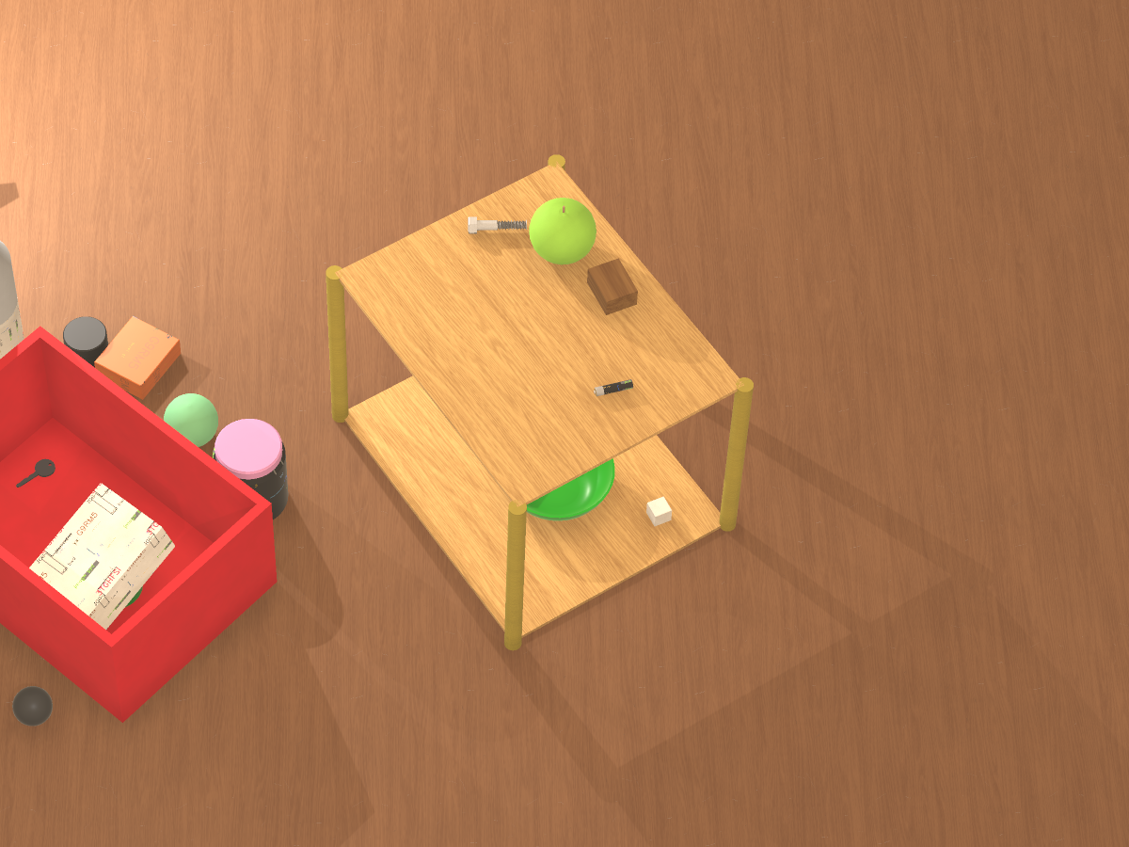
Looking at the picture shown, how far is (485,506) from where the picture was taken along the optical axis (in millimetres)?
4251

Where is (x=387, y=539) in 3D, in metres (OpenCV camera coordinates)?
(-0.214, 0.140, 4.226)

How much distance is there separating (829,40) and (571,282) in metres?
0.785

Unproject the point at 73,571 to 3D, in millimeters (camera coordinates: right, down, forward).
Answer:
(-573, 173, 4089)

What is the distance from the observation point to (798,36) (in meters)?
4.703

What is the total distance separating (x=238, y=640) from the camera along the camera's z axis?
4.139 metres

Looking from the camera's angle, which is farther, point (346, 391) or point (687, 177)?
point (687, 177)

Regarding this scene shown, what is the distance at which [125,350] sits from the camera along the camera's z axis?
433.7cm

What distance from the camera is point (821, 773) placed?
406.1 centimetres

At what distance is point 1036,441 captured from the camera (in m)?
4.337

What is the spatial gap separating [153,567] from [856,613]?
2.748 feet

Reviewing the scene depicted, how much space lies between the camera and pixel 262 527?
406.5 cm

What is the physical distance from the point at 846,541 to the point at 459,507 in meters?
0.471

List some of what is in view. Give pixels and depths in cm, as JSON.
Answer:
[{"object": "cube", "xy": [659, 511], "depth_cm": 422.7}, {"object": "bolt", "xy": [493, 225], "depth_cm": 411.6}]

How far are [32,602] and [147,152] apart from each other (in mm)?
777

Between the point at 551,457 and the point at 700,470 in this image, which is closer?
the point at 551,457

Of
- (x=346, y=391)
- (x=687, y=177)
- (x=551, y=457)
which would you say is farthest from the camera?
(x=687, y=177)

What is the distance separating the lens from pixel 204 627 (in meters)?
4.098
